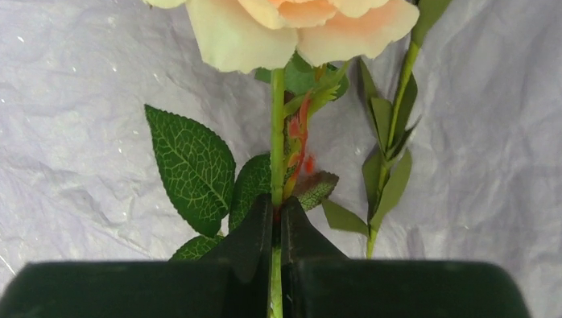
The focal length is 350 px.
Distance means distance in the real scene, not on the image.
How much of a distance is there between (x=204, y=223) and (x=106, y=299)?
0.103m

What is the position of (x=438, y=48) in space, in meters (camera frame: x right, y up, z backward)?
(0.057, 0.040, -0.125)

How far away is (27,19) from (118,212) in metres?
0.084

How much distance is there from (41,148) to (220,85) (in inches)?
3.15

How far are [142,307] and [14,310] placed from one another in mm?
12

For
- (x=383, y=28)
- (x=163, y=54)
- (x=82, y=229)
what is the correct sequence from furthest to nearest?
(x=82, y=229) > (x=163, y=54) > (x=383, y=28)

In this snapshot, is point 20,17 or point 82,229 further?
point 82,229

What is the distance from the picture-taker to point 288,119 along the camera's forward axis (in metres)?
0.119

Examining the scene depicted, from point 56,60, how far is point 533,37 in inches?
6.59

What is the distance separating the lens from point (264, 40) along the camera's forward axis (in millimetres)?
80

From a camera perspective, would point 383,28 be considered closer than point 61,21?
Yes

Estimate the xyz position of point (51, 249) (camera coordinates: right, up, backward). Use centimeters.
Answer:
(-10.7, -4.2, -16.1)

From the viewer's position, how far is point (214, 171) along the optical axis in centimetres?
13.3

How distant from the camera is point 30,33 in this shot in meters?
0.127

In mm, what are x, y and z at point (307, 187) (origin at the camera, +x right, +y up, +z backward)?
(12, -13, -152)

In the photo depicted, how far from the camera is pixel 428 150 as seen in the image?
0.466ft

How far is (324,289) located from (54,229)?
0.546ft

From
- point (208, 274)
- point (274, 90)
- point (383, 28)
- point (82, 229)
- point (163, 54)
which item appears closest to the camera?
point (208, 274)

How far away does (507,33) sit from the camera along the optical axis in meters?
0.114

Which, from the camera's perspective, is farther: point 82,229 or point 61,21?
point 82,229

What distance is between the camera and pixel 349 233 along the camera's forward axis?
167mm

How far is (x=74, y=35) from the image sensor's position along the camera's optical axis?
0.128 meters

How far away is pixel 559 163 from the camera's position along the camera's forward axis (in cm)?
11.9
